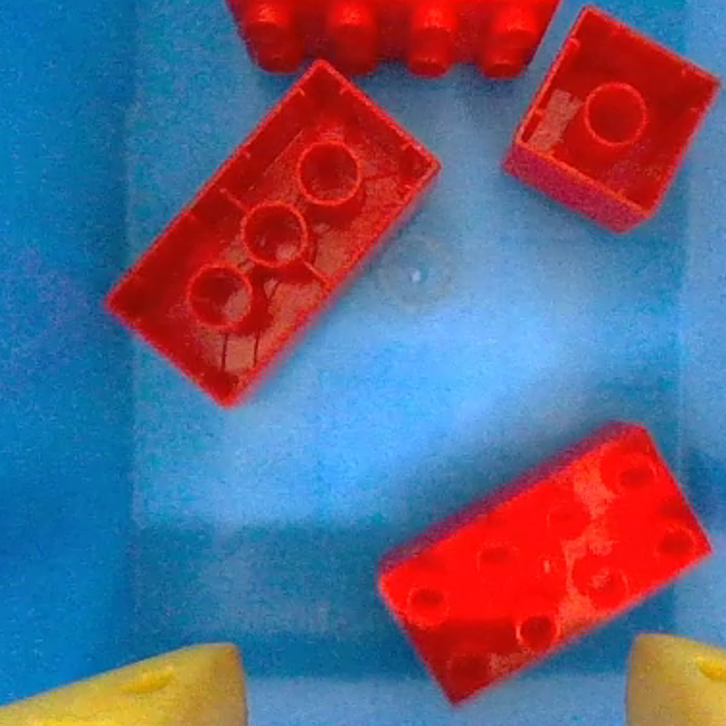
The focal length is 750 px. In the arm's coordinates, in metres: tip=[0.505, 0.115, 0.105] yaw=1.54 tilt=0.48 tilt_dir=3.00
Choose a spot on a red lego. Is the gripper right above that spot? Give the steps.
Red lego: pixel (326, 178)
Spot straight below the gripper: (420, 576)
Offset right in the image: about -0.018 m
Offset up in the image: about 0.082 m
Image right, in the arm's axes = (cos(yaw), sin(yaw)) = (cos(1.54), sin(1.54)) = (0.031, 1.000)
Image up, in the arm's axes = (-sin(yaw), cos(yaw)) = (-1.000, 0.031)
Move = offset right * image right + offset up * image up = -0.018 * (0.031, 1.000) + 0.082 * (-1.000, 0.031) = (-0.083, -0.015) m
New position = tip + move = (0.505, 0.115) + (-0.083, -0.015) = (0.422, 0.100) m
Distance to move = sqrt((-0.083)^2 + (-0.015)^2) = 0.084 m
Lined up (within 0.02 m)? 0.084 >= 0.02, so no
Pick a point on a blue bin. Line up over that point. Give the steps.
Blue bin: pixel (39, 511)
Spot straight below the gripper: (420, 576)
Offset right in the image: about -0.065 m
Offset up in the image: about 0.017 m
Image right, in the arm's axes = (cos(yaw), sin(yaw)) = (cos(1.54), sin(1.54)) = (0.031, 1.000)
Image up, in the arm's axes = (-sin(yaw), cos(yaw)) = (-1.000, 0.031)
Move = offset right * image right + offset up * image up = -0.065 * (0.031, 1.000) + 0.017 * (-1.000, 0.031) = (-0.019, -0.064) m
New position = tip + move = (0.505, 0.115) + (-0.019, -0.064) = (0.486, 0.051) m
Distance to move = sqrt((-0.019)^2 + (-0.064)^2) = 0.067 m
Lined up before moving (within 0.02 m)? 0.067 >= 0.02, so no
